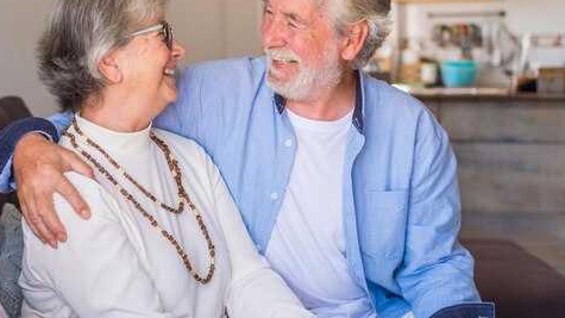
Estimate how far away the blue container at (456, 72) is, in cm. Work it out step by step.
Edge pixels: (441, 73), (476, 73)
Physical span: about 29.1 cm
Span in pixels = 476 - 441 = 35 px
Focal length: about 870 px
Depth = focal length * physical span / span in pixels = 870 * 29.1 / 35 = 723.3 cm
